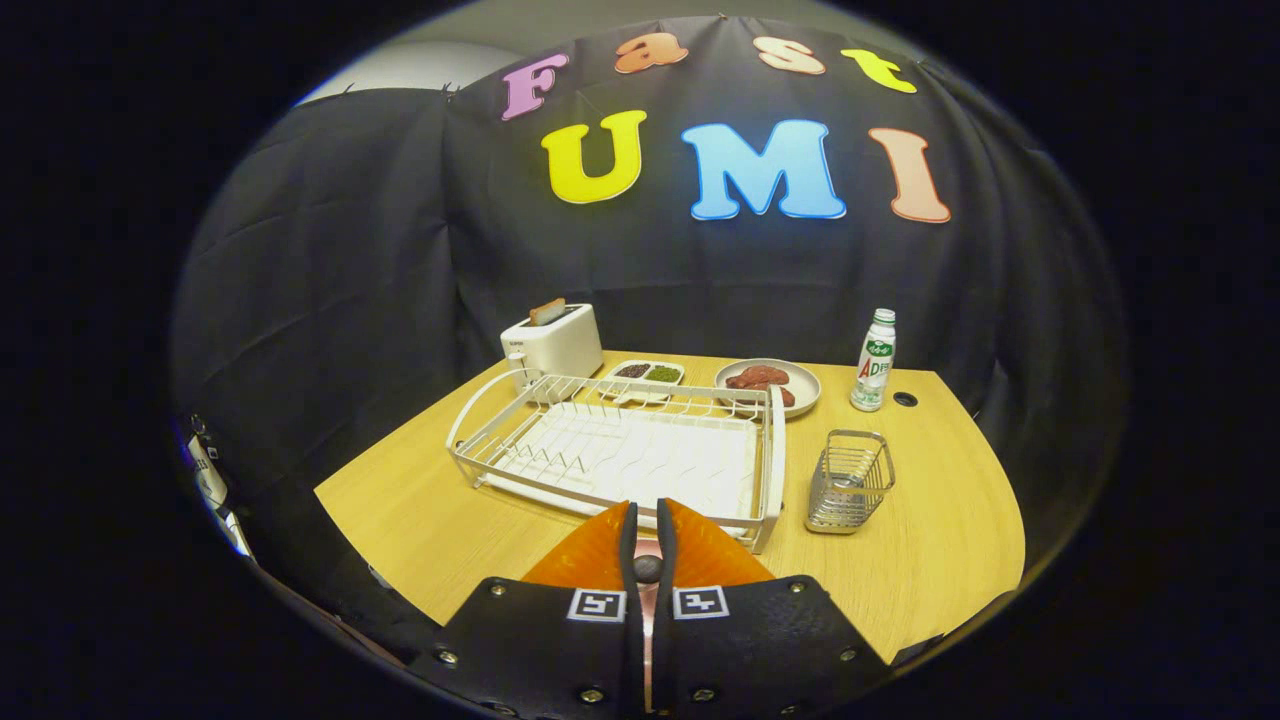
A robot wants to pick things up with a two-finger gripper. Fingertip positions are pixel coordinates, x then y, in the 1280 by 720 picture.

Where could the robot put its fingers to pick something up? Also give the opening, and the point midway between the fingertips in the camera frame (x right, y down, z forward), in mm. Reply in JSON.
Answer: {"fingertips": [[814, 458], [871, 448]], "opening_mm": 82, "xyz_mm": [222, 105, 317]}

